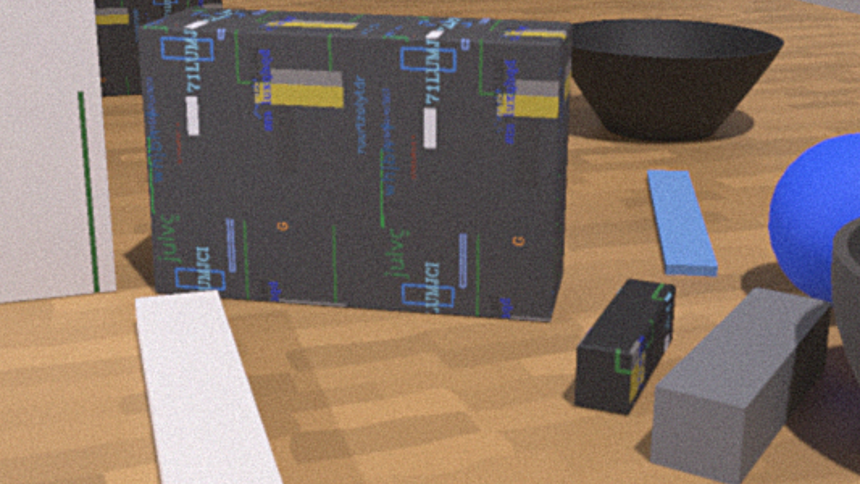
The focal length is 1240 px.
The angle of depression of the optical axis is 19°.
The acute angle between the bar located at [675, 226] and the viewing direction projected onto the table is 6°.
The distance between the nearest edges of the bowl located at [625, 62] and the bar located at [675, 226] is 2.1 inches.
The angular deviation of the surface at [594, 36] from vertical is 30°.
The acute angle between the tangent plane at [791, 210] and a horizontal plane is 76°.
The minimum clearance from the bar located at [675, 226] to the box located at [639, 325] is 2.2 inches.
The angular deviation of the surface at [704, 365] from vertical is 90°.
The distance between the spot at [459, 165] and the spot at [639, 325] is 3.0 inches.
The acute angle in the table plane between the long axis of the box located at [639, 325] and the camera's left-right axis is 67°.
